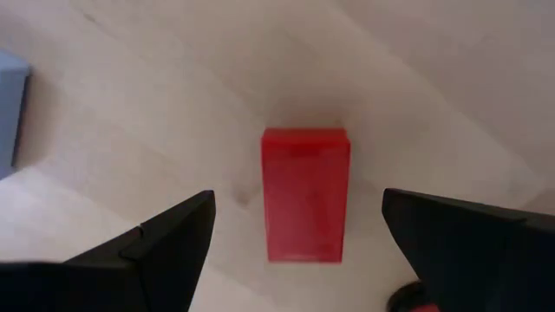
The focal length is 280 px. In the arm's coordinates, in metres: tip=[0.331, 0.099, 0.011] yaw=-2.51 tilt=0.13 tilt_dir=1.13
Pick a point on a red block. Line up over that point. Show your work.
Red block: at (305, 192)
Spot straight below the gripper: (304, 193)
Gap right in the picture ~ 0.000 m
Gap up in the picture ~ 0.000 m
Picture right, in the arm's axes = (cos(yaw), sin(yaw)) = (cos(-2.51), sin(-2.51)) = (-0.807, -0.590)
Picture up, in the arm's axes = (-sin(yaw), cos(yaw)) = (0.590, -0.807)
Move = gap right * picture right + gap up * picture up = 0.000 * (-0.807, -0.590) + 0.000 * (0.590, -0.807) = (0.000, 0.000) m
Target = tip + move = (0.331, 0.099) + (0.000, 0.000) = (0.331, 0.099) m
Length of the move = sqrt(0.000**2 + 0.000**2) = 0.000 m
Already lined up (within 0.02 m)? 0.000 < 0.02, so yes
